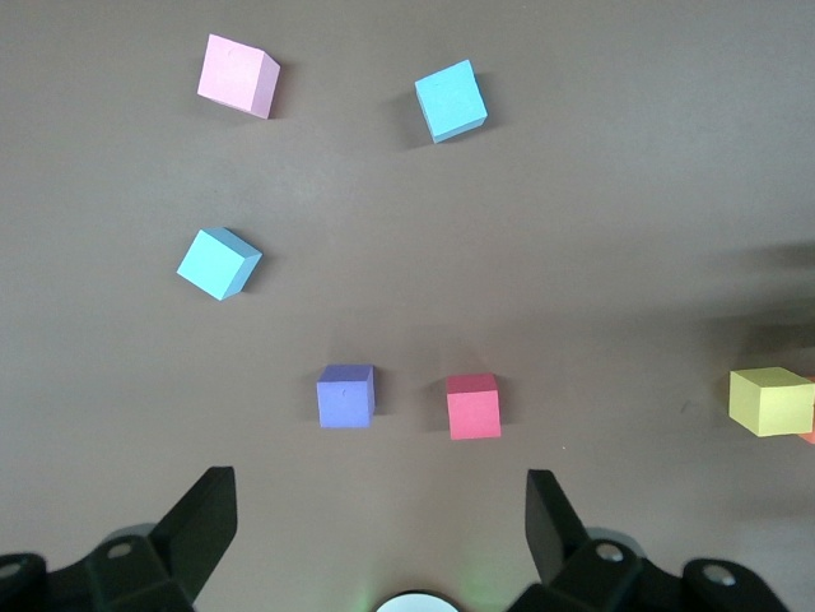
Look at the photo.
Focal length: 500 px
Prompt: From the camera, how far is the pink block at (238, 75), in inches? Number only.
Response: 20.5

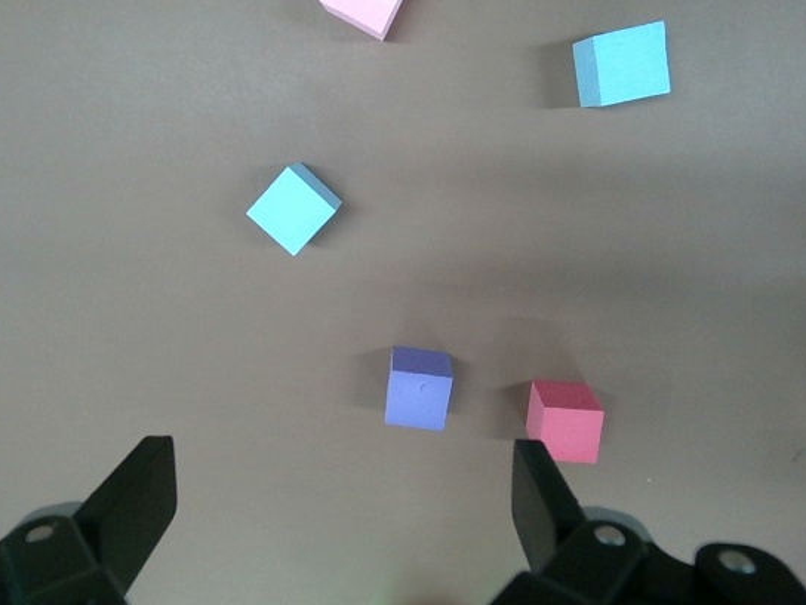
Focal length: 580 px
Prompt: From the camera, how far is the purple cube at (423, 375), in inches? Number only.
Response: 22.3

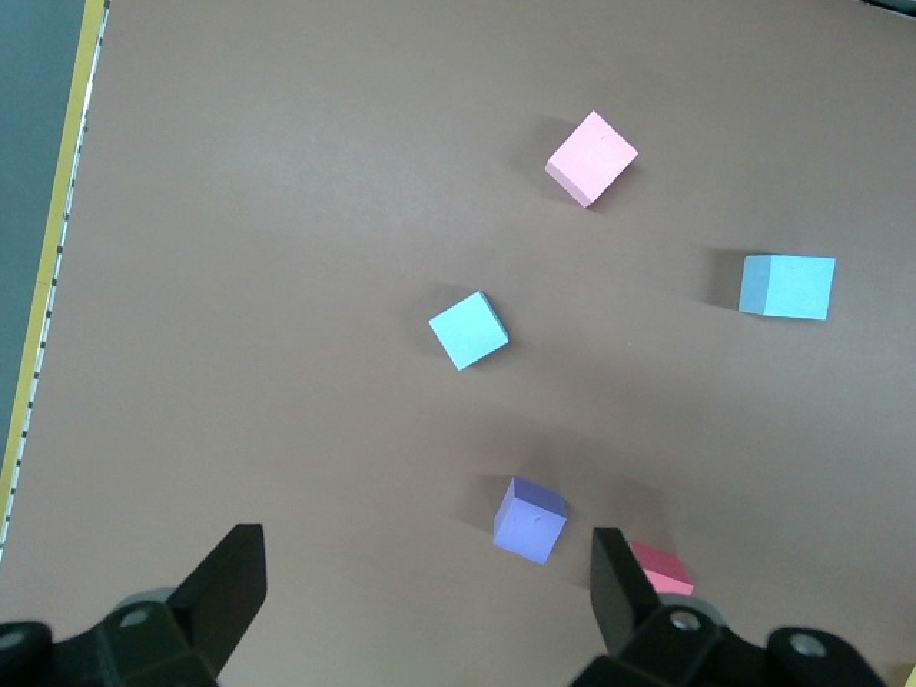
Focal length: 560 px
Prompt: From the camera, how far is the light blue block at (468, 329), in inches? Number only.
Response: 22.3

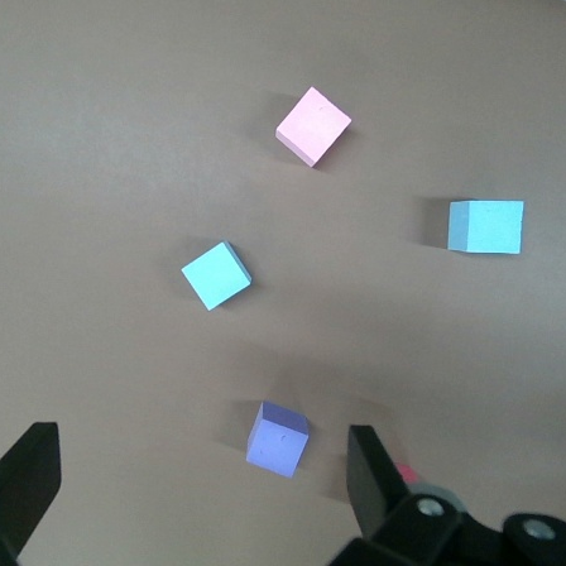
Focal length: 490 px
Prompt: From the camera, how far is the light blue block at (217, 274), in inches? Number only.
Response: 22.9

